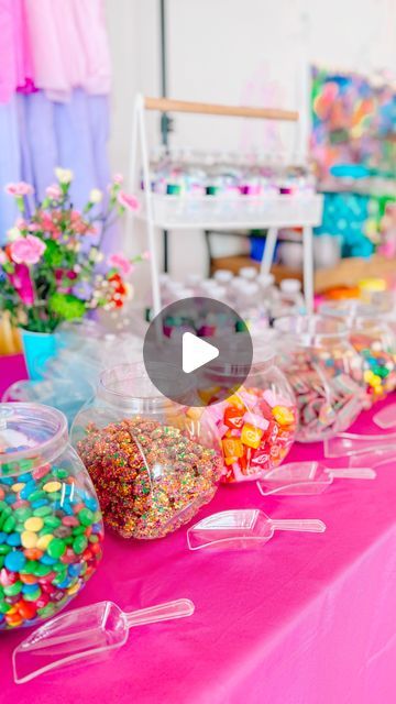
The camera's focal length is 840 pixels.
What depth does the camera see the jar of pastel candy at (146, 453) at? The jar of pastel candy at (146, 453) sits about 91.1 cm away.
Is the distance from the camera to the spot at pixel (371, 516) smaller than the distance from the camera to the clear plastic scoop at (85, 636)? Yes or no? no
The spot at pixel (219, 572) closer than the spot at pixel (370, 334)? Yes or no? yes
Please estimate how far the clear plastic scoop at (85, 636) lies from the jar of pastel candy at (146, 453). Approximately 20.0 cm.
